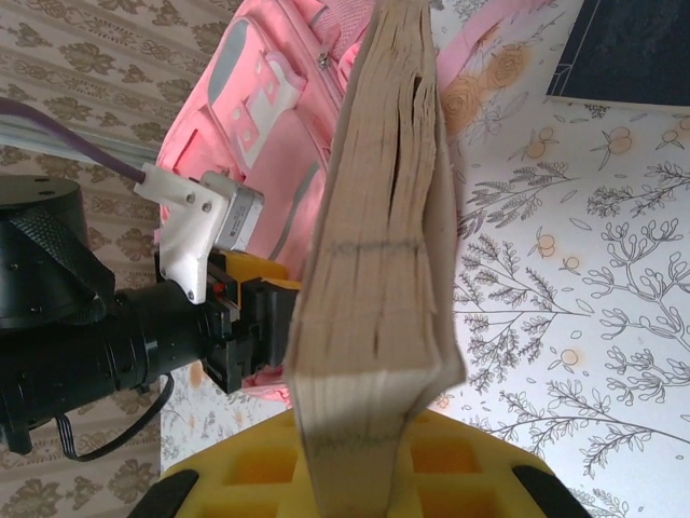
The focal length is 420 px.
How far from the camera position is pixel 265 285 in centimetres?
27.4

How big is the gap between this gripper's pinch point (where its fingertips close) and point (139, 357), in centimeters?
18.5

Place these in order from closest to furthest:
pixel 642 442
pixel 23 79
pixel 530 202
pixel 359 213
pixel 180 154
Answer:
pixel 359 213
pixel 642 442
pixel 530 202
pixel 180 154
pixel 23 79

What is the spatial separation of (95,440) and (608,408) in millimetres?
761

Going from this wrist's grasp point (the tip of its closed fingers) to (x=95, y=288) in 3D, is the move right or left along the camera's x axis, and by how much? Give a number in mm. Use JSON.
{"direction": "left", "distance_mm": 129}

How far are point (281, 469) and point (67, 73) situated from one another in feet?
2.567

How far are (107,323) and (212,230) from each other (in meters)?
0.075

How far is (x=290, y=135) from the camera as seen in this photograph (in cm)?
35.7

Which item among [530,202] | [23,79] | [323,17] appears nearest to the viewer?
[530,202]

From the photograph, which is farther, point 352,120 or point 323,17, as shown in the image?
point 323,17

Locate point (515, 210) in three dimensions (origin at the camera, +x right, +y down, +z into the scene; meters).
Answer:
(0.110, -0.031, 0.275)

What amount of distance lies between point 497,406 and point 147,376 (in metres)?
0.217

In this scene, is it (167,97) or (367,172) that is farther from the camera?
(167,97)

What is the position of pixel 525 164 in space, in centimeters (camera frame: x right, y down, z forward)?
(11.6, -6.1, 27.3)

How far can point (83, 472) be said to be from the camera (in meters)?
0.668

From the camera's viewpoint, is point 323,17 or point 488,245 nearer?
point 488,245

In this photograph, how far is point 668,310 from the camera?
210 mm

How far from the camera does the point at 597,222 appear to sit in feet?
0.780

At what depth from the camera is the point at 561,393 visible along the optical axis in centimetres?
24.4

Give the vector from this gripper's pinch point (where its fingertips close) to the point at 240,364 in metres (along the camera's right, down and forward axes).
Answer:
(-0.068, 0.030, 0.170)

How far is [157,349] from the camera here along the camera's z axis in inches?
9.48

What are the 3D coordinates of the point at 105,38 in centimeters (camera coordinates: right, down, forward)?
(-34.5, -31.2, 59.0)

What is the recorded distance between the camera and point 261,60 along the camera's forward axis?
0.411 m

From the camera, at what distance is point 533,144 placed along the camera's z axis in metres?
0.271

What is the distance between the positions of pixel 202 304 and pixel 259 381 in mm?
118

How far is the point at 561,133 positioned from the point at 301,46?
0.239 metres

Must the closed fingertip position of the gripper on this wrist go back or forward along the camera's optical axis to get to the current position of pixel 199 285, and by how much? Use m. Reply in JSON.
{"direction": "forward", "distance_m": 0.159}
